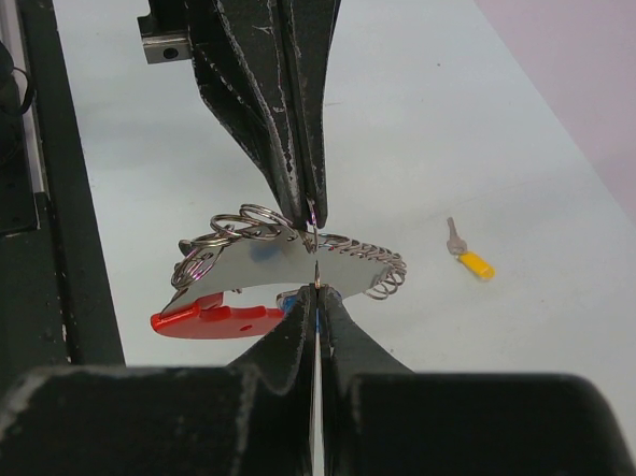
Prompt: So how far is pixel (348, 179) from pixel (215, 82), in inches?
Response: roughly 14.7 in

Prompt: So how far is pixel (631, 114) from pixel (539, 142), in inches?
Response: roughly 4.6 in

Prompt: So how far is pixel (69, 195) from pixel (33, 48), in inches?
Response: roughly 8.5 in

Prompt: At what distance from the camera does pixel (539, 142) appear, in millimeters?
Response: roughly 642 mm

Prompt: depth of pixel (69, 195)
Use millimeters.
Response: roughly 431 mm

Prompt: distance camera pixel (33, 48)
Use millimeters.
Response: roughly 506 mm

